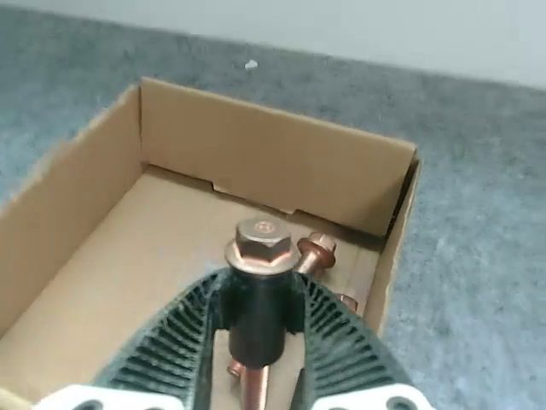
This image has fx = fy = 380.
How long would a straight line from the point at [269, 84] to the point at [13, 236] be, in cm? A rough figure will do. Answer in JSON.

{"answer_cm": 20}

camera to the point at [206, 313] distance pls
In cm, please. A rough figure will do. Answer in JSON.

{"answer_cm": 10}

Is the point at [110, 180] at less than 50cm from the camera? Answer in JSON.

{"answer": true}

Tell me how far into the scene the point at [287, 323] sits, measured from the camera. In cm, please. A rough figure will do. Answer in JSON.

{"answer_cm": 12}

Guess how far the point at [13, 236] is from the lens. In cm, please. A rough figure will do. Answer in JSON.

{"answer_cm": 16}

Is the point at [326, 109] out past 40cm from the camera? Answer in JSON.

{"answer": false}

